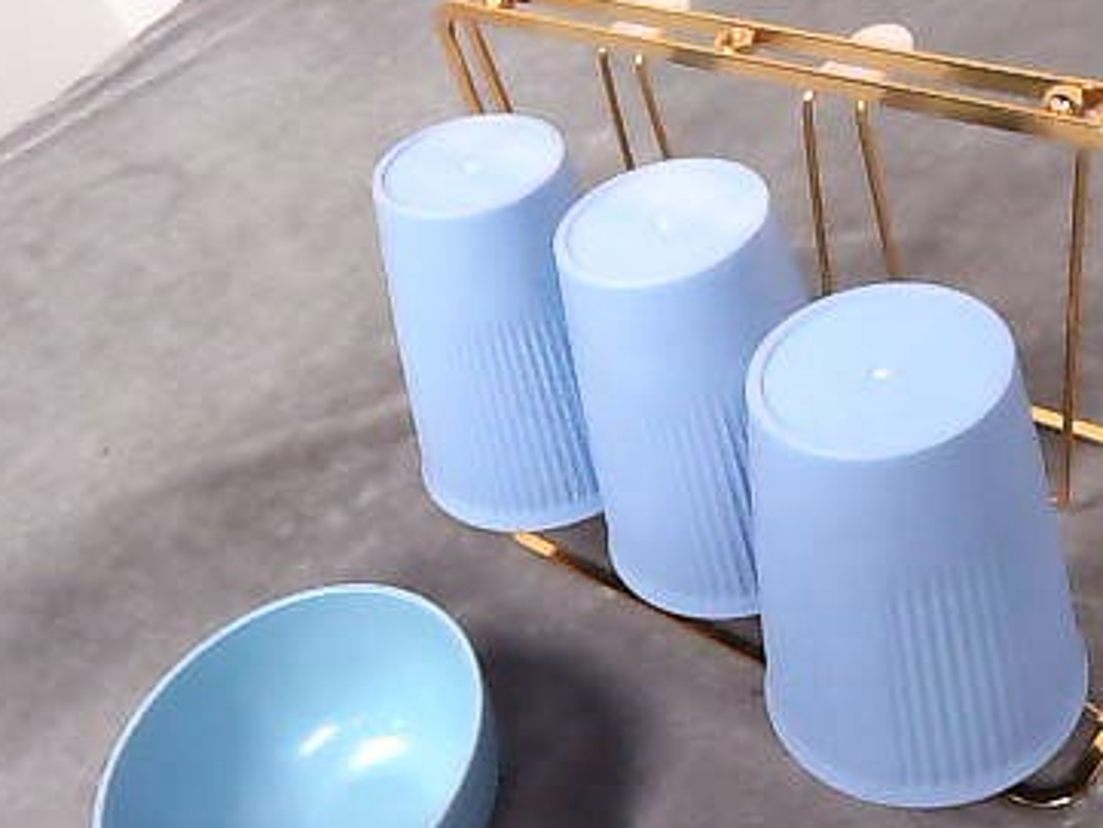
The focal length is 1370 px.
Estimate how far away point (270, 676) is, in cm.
43.5
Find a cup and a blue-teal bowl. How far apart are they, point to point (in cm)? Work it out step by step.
Cup: at (927, 649), depth ≈ 29.9 cm
Blue-teal bowl: at (294, 802), depth ≈ 43.6 cm
Offset across the image ≈ 18.1 cm
Depth offset = 43.6 - 29.9 = 13.7 cm
Distance = √(offset across the image² + depth offset²) = √(18.1² + 13.7²) = 22.7 cm
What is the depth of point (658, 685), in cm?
43.8
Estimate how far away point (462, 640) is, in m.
0.397
